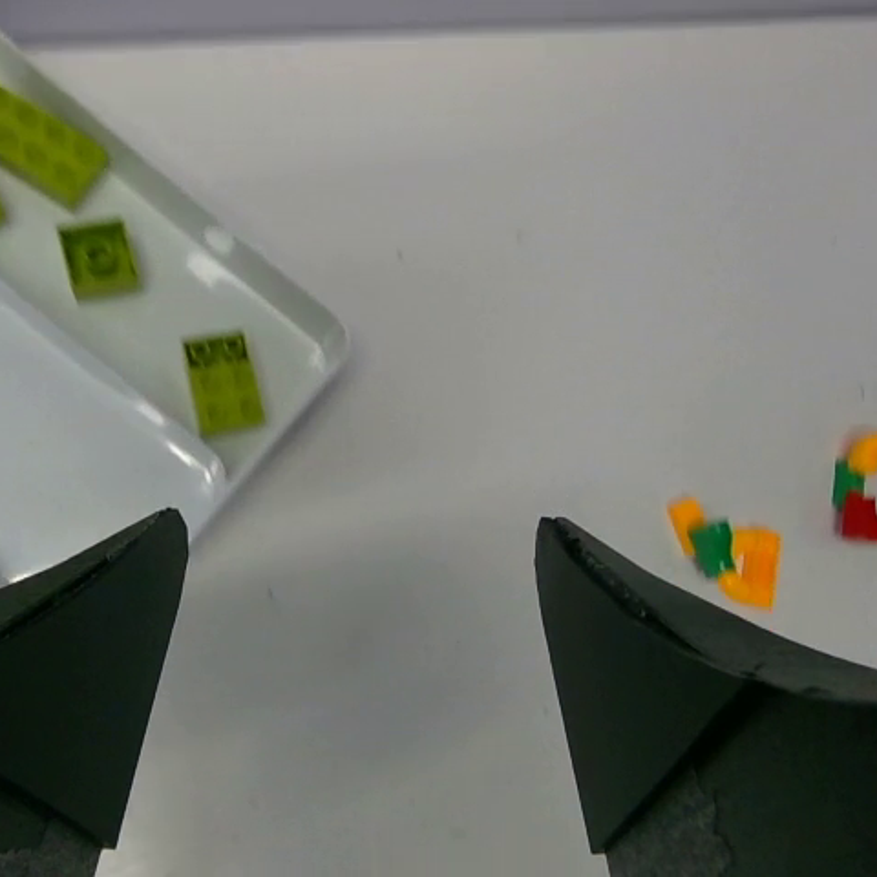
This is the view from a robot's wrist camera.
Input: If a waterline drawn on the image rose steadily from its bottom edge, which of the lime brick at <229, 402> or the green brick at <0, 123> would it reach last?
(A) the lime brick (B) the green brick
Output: (B)
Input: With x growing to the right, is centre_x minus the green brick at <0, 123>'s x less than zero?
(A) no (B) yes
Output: (A)
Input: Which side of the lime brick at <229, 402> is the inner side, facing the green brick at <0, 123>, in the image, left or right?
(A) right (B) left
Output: (B)
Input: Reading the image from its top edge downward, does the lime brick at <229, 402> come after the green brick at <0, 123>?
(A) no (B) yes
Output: (B)
